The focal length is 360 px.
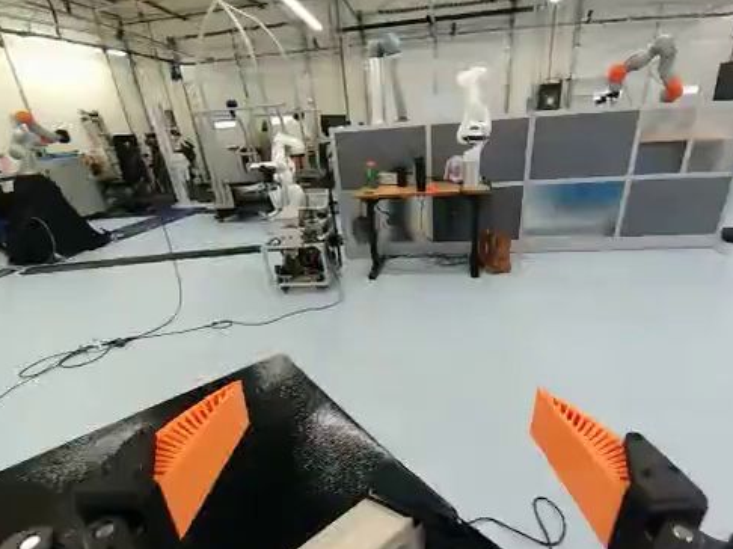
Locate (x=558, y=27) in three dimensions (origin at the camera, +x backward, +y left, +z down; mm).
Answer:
(-7099, -3671, -4663)

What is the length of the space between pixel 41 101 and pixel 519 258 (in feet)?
24.783

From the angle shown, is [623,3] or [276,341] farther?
[623,3]

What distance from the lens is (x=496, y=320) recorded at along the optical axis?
7.539 ft

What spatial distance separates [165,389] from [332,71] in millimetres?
7731

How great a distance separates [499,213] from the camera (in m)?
3.402

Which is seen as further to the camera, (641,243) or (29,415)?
(641,243)

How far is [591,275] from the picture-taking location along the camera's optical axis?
282.1 centimetres

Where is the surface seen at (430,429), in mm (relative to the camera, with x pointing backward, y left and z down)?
(-1467, -277, 666)

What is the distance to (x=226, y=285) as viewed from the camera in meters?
3.315

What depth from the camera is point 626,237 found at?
325.4 cm

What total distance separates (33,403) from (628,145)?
4469 mm

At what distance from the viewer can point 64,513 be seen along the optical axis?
385 millimetres

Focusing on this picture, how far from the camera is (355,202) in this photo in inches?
141.23

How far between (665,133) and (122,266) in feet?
17.621

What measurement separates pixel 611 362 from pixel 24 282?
5.245 metres

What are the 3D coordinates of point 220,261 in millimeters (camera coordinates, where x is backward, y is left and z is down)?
(-4019, 1540, -116)

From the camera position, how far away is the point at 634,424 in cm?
134.9

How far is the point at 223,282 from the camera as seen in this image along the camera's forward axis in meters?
3.394

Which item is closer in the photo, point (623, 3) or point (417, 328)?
point (417, 328)

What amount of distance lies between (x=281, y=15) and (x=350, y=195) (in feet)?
19.968

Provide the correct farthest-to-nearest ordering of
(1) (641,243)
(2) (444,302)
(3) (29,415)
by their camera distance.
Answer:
1. (1) (641,243)
2. (2) (444,302)
3. (3) (29,415)

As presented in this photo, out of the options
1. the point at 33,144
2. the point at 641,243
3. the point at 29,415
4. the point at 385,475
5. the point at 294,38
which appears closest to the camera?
the point at 385,475
